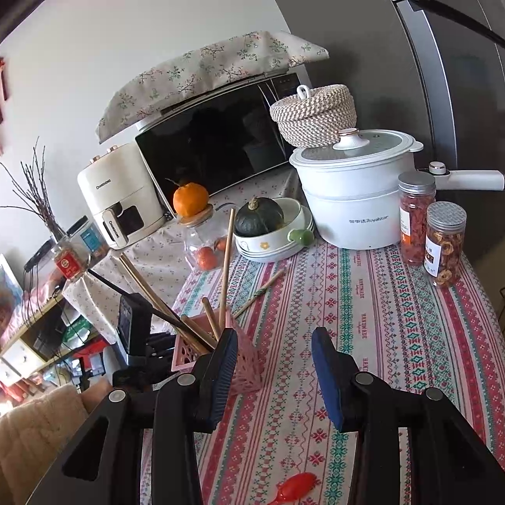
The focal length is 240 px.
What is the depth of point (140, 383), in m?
0.253
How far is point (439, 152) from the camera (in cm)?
40.5
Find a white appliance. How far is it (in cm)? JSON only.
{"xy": [117, 190], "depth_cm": 54.0}
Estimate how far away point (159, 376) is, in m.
0.267
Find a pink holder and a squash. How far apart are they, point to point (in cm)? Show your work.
Pink holder: pixel (247, 376), depth: about 26.8 cm
Squash: pixel (260, 216), depth: about 45.0 cm
Offset across the image: about 23.2 cm
Depth offset = 45.0 - 26.8 = 18.2 cm
Straight-line distance = sqrt(offset across the image^2 + depth offset^2) = sqrt(23.2^2 + 18.2^2) = 29.5 cm
